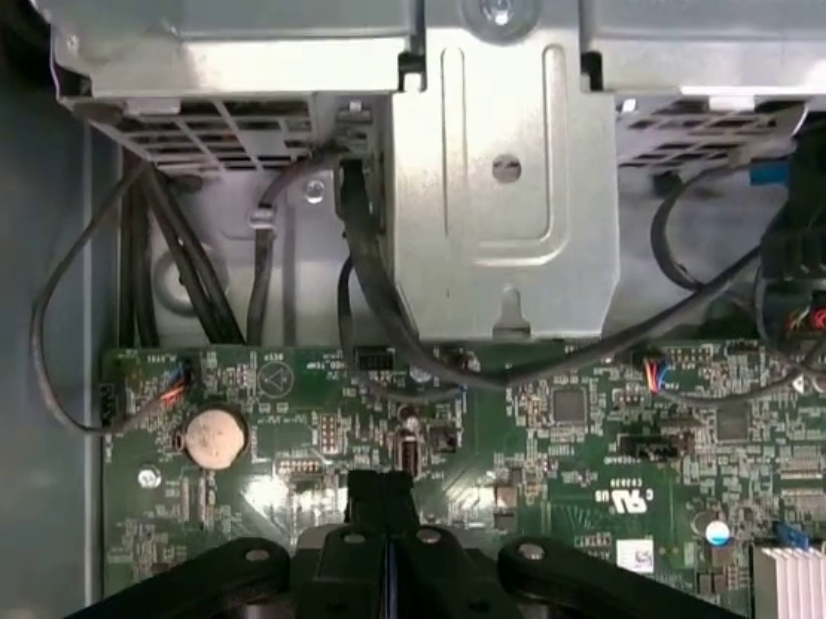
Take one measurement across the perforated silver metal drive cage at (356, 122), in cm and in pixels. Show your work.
Physical span ≈ 16.9 cm
Edges: (97, 122), (799, 122)
Span in pixels = 799 − 97 = 702 px
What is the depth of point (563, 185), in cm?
12.5
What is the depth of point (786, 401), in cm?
20.6
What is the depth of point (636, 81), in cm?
12.9
